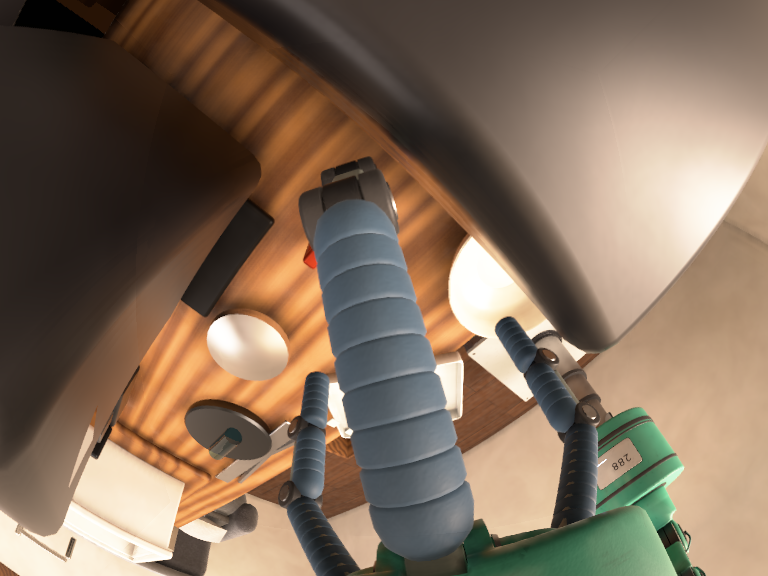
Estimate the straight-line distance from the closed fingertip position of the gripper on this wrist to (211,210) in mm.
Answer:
136

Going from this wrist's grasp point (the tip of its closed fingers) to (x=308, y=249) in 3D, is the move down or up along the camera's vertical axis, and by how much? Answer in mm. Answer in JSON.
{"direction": "up", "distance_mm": 49}

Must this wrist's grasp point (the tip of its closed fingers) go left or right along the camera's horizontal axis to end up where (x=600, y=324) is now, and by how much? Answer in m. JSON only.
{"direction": "right", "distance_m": 0.084}

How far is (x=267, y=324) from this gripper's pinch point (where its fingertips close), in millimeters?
263

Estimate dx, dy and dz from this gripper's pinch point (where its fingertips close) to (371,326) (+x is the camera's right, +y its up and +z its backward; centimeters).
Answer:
(-0.9, 0.6, 13.1)

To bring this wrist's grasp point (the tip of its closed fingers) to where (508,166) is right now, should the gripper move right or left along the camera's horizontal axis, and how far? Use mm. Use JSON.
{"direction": "right", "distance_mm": 27}

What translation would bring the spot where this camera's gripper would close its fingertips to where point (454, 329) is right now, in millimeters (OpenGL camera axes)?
(97, -50, -282)

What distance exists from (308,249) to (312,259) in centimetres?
1.8

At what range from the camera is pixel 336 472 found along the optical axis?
2.14 m

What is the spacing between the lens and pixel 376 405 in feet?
0.13

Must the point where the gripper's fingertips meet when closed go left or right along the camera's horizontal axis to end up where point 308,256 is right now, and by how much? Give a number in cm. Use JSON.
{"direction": "left", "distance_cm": 7.9}

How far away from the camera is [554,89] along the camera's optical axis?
2.60 inches

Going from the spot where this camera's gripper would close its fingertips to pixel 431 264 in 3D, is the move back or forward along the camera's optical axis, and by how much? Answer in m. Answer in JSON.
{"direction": "forward", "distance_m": 0.227}

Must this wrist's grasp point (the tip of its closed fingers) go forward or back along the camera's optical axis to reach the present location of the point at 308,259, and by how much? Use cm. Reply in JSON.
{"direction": "forward", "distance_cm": 11.8}

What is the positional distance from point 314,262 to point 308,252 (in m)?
0.01

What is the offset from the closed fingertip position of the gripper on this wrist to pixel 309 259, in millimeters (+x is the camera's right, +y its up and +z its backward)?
(-78, 38, -118)

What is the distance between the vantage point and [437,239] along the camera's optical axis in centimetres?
38.7

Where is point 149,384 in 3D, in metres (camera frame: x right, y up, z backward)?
(-0.447, -0.184, -0.468)

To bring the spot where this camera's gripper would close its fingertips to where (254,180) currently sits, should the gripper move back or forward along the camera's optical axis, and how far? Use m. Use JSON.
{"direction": "forward", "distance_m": 0.104}
